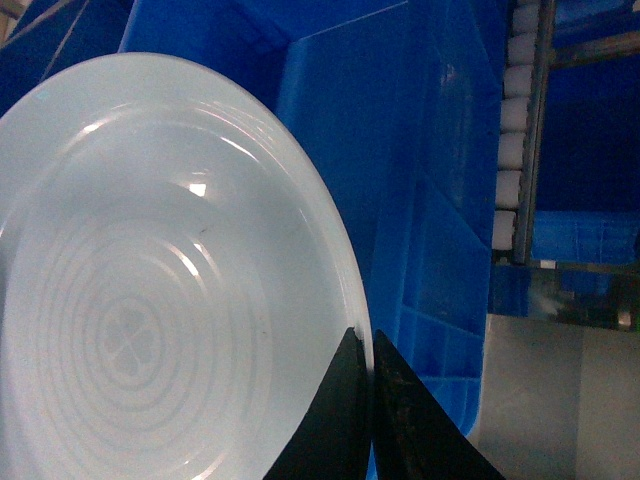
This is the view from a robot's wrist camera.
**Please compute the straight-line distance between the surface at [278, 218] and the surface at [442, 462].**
0.072 m

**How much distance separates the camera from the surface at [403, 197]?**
0.178 m

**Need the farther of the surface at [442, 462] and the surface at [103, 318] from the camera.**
the surface at [103, 318]

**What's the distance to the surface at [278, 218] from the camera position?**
0.112 m

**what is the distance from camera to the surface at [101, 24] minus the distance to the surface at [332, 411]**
0.546 m

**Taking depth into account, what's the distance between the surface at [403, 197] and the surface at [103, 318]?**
0.128 m

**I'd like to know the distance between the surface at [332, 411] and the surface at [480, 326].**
0.250 m

